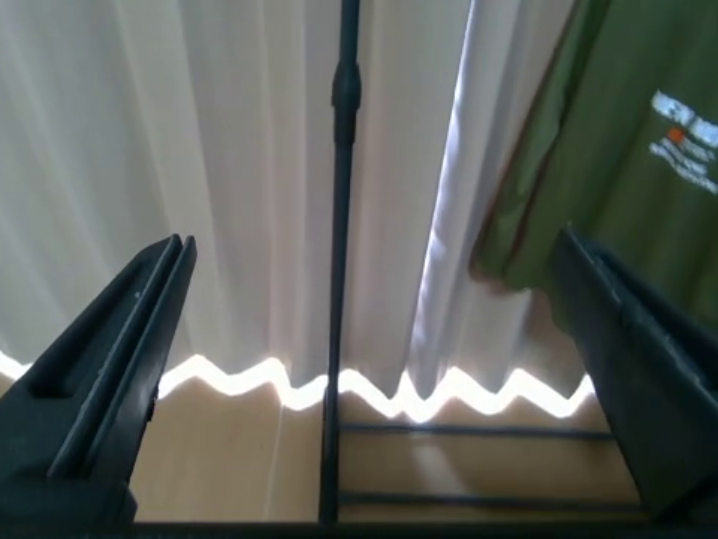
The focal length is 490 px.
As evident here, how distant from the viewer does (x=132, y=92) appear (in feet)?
2.49

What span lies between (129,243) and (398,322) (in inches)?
22.43

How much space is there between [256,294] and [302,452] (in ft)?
1.26

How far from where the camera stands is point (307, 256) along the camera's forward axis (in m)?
0.94

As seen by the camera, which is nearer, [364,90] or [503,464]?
[364,90]

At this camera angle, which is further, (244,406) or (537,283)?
(244,406)

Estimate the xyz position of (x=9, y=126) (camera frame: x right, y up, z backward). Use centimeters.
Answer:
(-57.6, 23.6, -78.2)

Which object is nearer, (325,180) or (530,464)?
(325,180)

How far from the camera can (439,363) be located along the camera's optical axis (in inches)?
45.23

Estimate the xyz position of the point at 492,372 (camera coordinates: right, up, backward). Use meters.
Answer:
(0.318, -0.244, -1.197)

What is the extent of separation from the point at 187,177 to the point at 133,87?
16.0 centimetres

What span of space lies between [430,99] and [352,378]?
73.4 centimetres

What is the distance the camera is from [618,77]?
0.66 metres

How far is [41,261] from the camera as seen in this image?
0.98 metres

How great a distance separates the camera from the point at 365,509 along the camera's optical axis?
1032 millimetres

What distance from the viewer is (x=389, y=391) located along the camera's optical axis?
3.983ft

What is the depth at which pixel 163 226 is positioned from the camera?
3.075 ft

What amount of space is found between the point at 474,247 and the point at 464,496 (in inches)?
20.97

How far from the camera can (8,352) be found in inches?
47.29

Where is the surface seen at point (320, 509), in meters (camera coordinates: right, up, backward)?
(-0.078, -0.490, -1.001)

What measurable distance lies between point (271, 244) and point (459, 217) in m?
0.36

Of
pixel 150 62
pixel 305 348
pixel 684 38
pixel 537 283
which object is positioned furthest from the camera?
pixel 305 348

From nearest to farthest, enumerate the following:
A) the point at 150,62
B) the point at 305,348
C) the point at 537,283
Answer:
the point at 150,62 → the point at 537,283 → the point at 305,348
